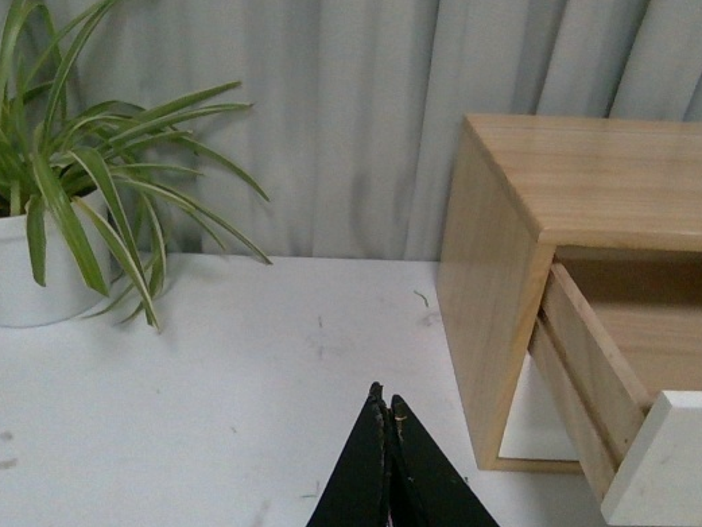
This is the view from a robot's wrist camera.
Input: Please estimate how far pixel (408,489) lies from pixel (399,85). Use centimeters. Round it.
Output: ~55 cm
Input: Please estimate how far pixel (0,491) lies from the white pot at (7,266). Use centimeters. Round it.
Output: ~21 cm
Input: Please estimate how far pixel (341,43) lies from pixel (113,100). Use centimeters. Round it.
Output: ~26 cm
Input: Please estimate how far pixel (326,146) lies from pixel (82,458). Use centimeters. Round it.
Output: ~40 cm
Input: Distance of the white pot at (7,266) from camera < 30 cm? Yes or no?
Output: No.
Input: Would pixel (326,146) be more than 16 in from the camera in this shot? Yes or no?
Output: Yes.
